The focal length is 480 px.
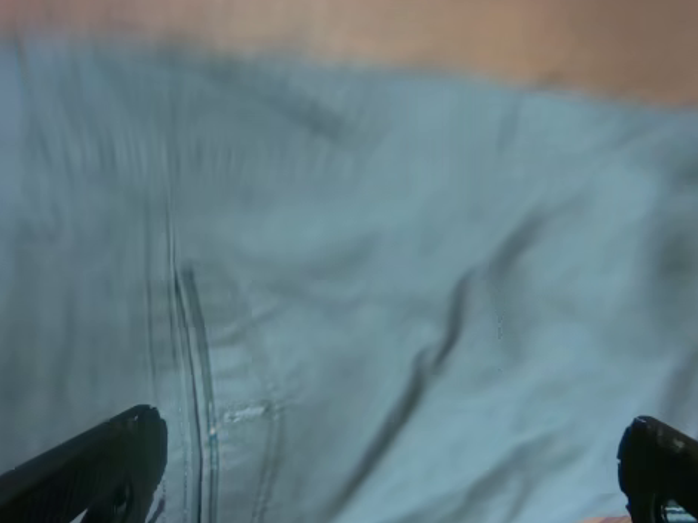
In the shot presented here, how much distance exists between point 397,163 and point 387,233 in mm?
41

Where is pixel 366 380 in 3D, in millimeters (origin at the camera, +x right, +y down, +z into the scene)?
(10, 62, 254)

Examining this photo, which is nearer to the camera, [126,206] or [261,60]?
[126,206]

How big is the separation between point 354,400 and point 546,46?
0.268 meters

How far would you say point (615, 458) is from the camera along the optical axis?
1.007 feet

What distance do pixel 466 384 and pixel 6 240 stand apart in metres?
0.231

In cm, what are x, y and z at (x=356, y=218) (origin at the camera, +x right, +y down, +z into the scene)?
(0.5, -2.3, 26.1)

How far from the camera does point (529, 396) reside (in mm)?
288

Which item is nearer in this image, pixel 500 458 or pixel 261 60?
pixel 261 60

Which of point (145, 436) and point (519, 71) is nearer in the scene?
point (145, 436)

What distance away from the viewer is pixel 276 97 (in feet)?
0.829

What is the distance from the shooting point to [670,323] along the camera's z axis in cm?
33.8

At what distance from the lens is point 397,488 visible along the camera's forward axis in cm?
25.3

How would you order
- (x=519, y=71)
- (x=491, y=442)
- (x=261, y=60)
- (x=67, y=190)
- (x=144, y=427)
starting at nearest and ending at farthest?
(x=144, y=427)
(x=67, y=190)
(x=261, y=60)
(x=491, y=442)
(x=519, y=71)

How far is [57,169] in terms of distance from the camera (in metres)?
0.217

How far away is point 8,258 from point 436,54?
243 millimetres

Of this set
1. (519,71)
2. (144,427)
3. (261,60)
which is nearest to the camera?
(144,427)

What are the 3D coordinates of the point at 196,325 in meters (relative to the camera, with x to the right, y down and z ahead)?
(-0.069, 0.029, 0.229)

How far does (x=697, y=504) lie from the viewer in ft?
0.220

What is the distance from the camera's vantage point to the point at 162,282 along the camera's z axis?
0.226 metres

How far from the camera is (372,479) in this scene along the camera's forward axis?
0.250 meters

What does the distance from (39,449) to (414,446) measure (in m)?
0.171

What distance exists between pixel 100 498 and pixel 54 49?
0.210 meters
